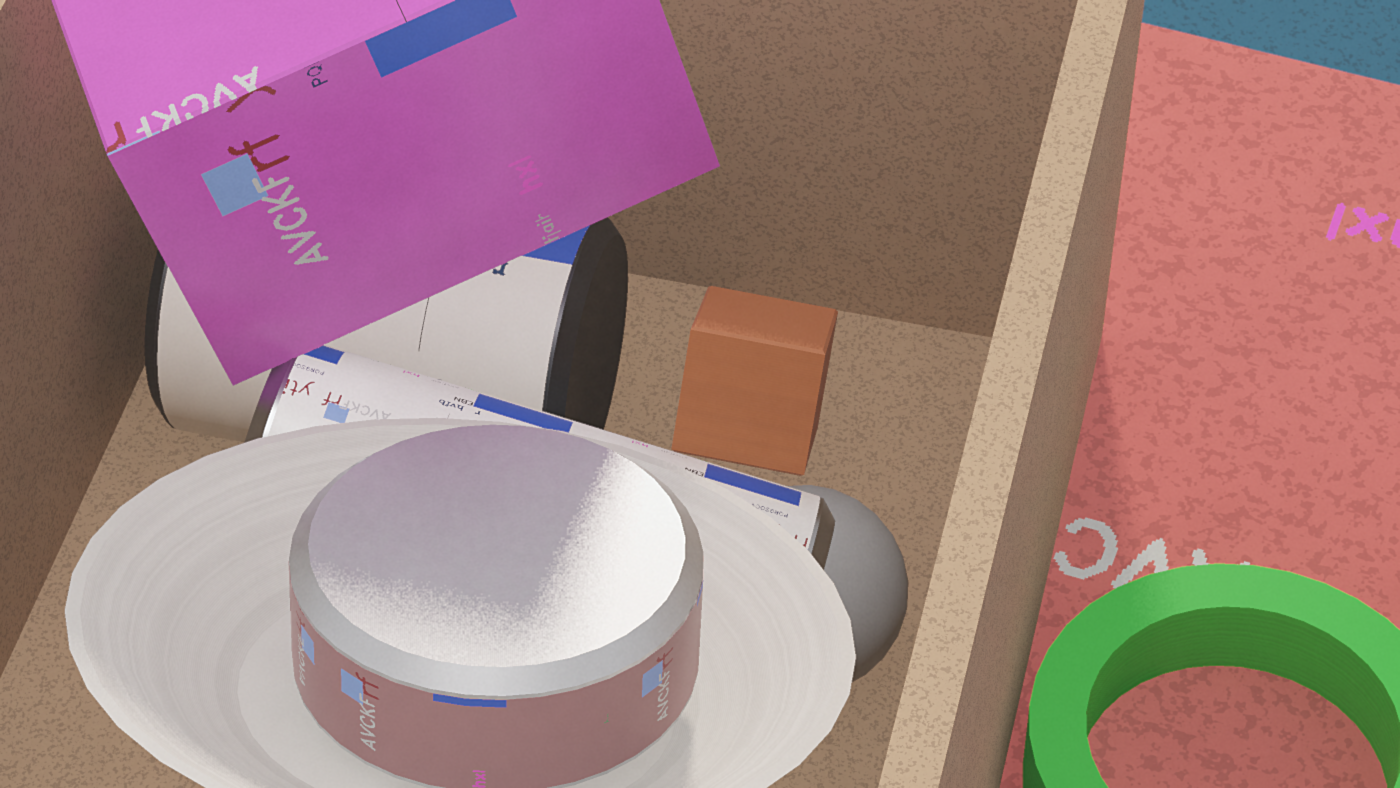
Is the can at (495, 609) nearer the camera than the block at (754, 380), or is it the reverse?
It's the can.
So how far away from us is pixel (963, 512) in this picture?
Looks like 0.731 m.
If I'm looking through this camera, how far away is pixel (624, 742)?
Approximately 0.734 m.
